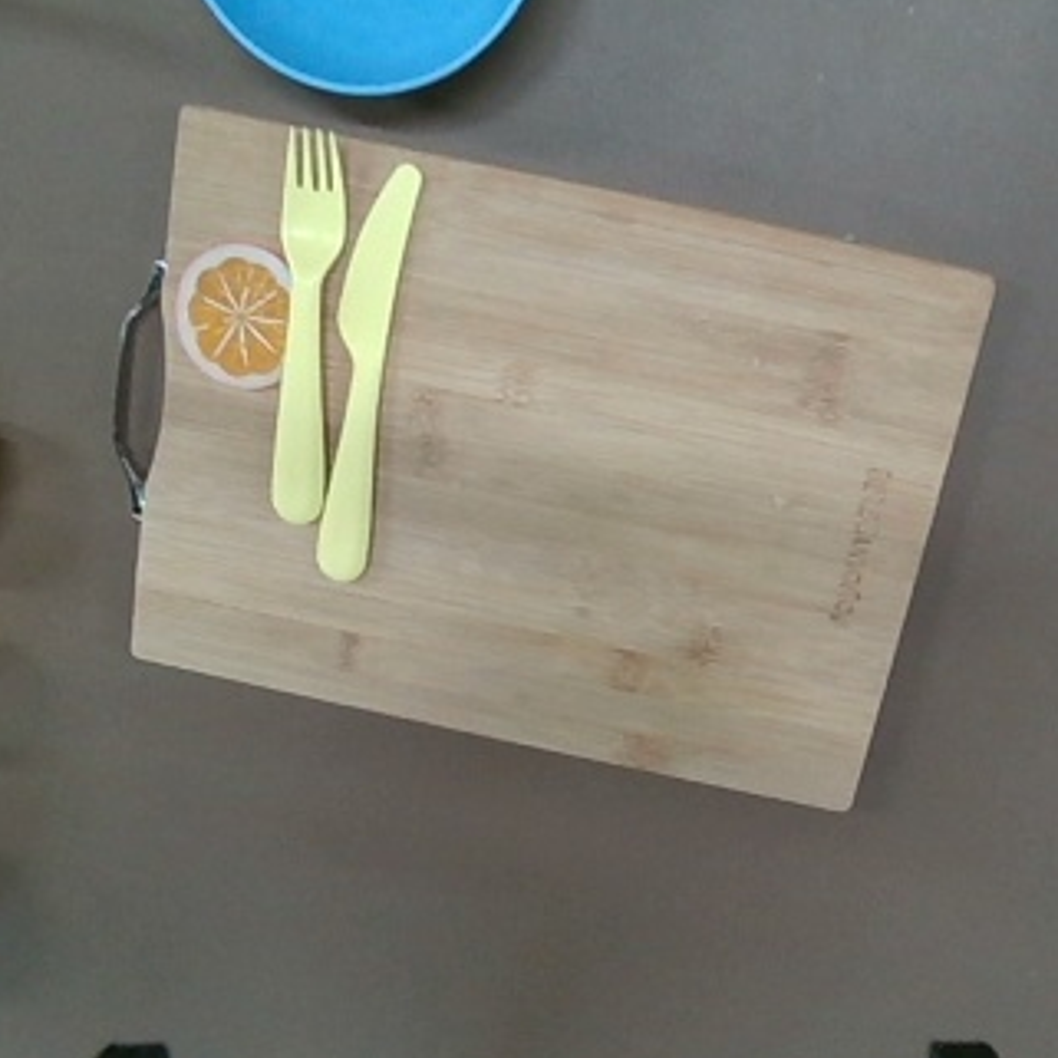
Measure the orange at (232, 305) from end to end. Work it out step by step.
Actual size ~ 5.6 cm
Edge pixels: (232, 245), (232, 383)
Size in the image = 383 - 245 = 138 px
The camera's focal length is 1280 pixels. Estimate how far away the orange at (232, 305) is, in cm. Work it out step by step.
Distance from the camera = focal length * actual size / size in the image = 1280 * 5.6 / 138 = 51.9 cm
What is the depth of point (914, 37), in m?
0.486
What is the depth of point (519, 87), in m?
0.501
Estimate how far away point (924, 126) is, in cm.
49.5
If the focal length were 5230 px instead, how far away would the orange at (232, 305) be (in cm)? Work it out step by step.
Distance from the camera = focal length * actual size / size in the image = 5230 * 5.6 / 138 = 212.2 cm
